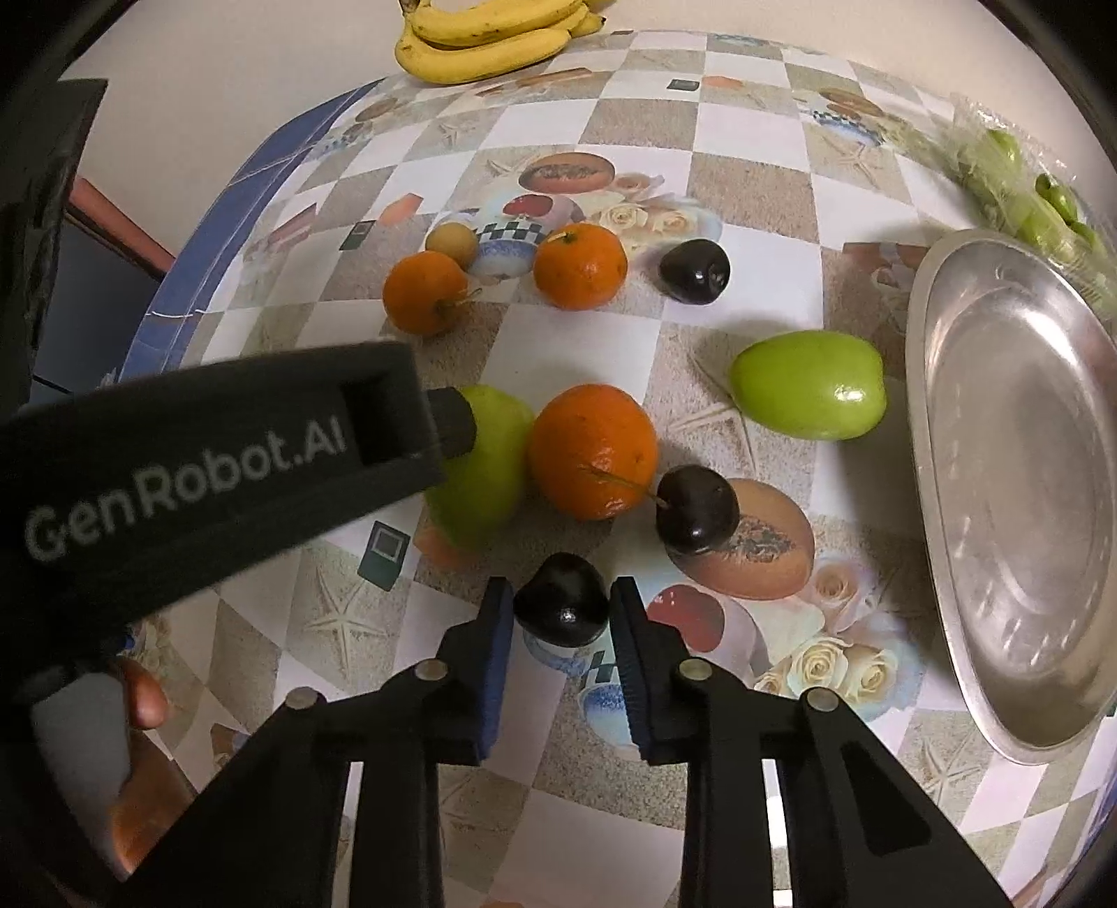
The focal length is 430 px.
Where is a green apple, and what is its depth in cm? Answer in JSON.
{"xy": [482, 489], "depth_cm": 12.6}
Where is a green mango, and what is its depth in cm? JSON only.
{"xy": [801, 383], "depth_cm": 11.1}
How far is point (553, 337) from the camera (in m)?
0.169
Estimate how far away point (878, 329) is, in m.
0.135
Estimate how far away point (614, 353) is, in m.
0.160
